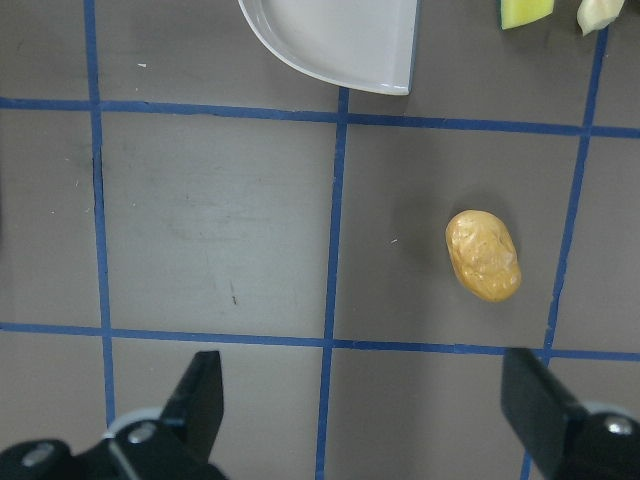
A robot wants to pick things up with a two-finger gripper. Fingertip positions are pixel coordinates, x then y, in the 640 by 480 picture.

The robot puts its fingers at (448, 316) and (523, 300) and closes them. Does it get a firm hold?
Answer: No

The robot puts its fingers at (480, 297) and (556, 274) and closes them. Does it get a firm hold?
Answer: No

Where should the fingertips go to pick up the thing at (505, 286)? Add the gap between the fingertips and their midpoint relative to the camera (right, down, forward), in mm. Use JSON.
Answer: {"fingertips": [[440, 265], [517, 241]], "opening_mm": 78, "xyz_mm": [147, 14, 455]}

